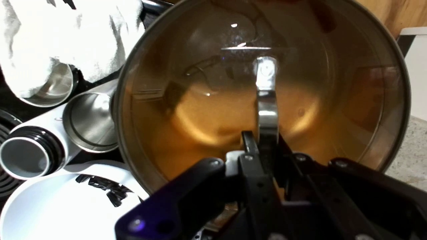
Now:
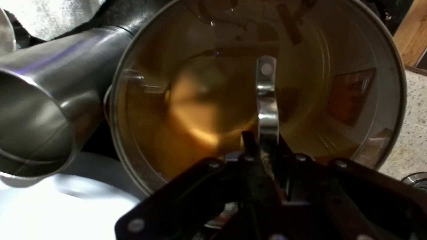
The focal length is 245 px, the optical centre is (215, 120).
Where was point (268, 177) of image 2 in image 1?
on the gripper
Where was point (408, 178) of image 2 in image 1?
hidden
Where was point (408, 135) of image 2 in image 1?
hidden
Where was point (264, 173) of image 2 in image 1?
on the gripper
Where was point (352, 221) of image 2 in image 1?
on the gripper
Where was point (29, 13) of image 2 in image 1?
[88, 67]
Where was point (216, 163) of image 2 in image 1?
on the gripper
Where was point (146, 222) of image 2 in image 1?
on the gripper
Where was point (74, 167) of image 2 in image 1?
[106, 162]
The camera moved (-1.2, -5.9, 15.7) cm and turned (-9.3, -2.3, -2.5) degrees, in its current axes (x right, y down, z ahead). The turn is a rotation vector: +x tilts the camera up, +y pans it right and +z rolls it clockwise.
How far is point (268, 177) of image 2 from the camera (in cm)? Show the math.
Match in image 1: it moves with the camera, so can't triangulate
Depth by eye ~ 10.2 cm
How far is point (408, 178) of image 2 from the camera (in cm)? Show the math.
Match in image 1: hidden, so can't triangulate
Depth by eye ~ 47.7 cm
